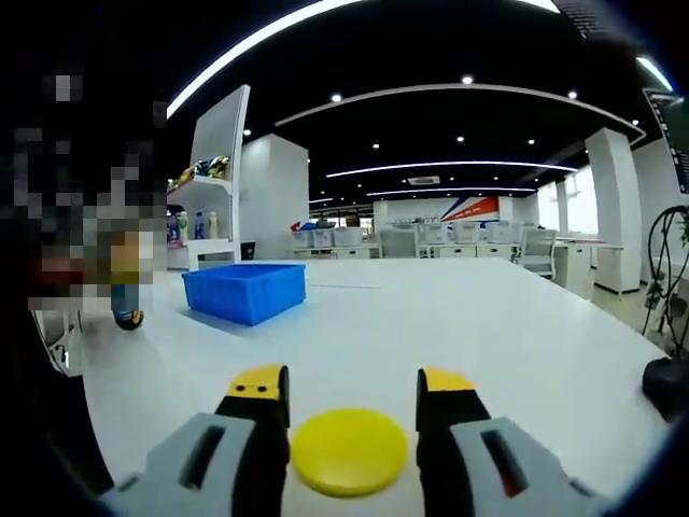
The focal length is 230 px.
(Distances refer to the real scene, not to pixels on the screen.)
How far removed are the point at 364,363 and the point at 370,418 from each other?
87 mm

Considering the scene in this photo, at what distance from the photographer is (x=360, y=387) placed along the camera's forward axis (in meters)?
0.176

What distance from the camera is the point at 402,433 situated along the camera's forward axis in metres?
0.112

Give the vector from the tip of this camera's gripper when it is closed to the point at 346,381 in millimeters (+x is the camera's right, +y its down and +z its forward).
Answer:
(-21, 54, 57)

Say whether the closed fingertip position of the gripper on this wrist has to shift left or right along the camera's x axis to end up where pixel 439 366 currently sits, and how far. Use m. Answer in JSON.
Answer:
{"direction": "right", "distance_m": 0.070}

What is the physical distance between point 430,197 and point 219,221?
512.7cm

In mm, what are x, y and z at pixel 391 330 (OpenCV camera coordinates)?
(47, 94, 296)

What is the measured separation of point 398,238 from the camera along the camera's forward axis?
7.967 ft

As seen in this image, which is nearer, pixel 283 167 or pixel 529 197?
pixel 283 167

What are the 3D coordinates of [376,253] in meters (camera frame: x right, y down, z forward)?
(0.236, -0.083, 2.695)

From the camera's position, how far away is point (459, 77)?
185.9cm

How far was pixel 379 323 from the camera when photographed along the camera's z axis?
12.74 inches

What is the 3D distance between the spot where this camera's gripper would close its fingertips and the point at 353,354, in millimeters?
118

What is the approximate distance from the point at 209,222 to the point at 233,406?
4.867ft

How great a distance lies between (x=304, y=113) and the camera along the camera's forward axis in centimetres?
274.2

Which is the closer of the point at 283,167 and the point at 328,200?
the point at 283,167

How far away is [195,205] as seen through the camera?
52.44 inches

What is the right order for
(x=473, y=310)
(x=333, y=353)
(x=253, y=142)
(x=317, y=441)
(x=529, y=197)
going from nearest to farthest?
(x=317, y=441) → (x=333, y=353) → (x=473, y=310) → (x=253, y=142) → (x=529, y=197)

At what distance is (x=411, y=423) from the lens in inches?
4.92

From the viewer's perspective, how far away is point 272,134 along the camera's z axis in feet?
9.561

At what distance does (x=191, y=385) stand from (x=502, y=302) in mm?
478

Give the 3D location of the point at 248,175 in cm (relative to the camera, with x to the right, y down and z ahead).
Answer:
(-163.4, -129.4, 299.4)

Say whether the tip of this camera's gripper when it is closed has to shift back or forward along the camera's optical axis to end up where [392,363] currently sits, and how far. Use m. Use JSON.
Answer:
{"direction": "forward", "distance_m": 0.084}

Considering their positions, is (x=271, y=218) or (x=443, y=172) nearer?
(x=271, y=218)

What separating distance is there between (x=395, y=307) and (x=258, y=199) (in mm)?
3086

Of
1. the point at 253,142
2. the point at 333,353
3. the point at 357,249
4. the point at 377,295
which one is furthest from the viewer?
the point at 253,142

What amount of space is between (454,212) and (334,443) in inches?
233.64
